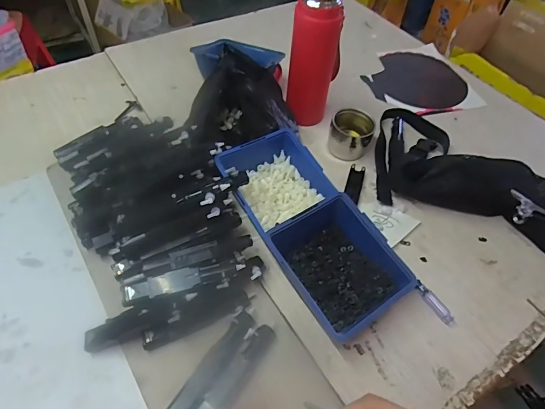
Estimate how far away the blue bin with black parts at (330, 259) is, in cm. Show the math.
Opposite edges: (299, 214), (380, 316)
Physical size ≈ 15.3 cm
Apparent size = sqrt((380 - 299)^2 + (316 - 214)^2) = 130 px
Focal length ≈ 380 px
Depth = focal length * physical size / apparent size = 380 * 15.3 / 130 = 44.7 cm
